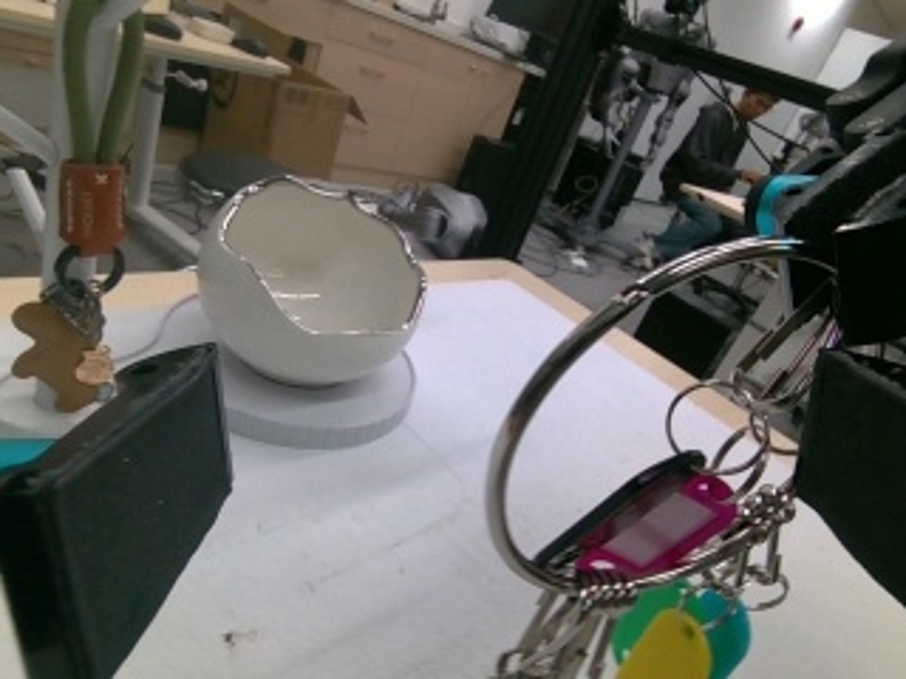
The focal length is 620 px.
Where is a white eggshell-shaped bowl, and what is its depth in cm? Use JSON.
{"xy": [312, 284], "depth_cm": 42.6}
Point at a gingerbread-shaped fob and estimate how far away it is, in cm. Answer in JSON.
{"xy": [60, 352], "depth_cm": 27.0}
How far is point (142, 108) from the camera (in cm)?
178.5
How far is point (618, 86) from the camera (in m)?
3.438
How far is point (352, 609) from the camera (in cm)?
26.9
